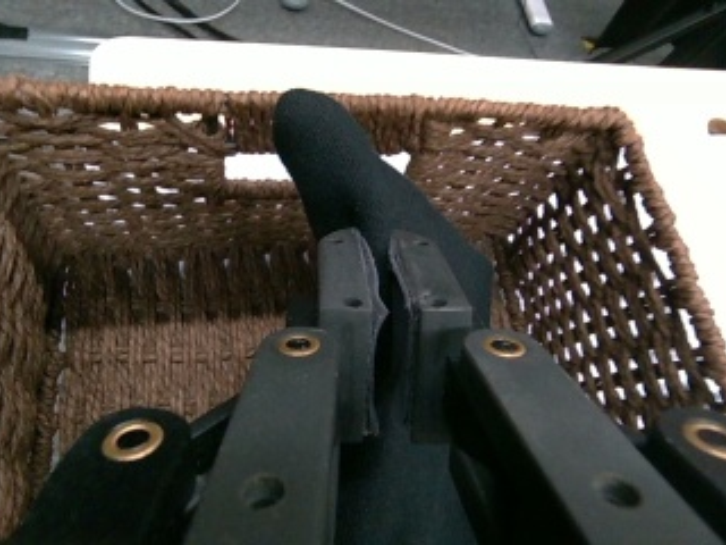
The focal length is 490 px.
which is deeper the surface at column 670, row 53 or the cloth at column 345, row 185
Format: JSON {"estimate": "surface at column 670, row 53"}
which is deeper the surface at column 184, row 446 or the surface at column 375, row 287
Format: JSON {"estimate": "surface at column 375, row 287"}
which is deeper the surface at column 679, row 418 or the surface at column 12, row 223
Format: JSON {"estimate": "surface at column 12, row 223"}
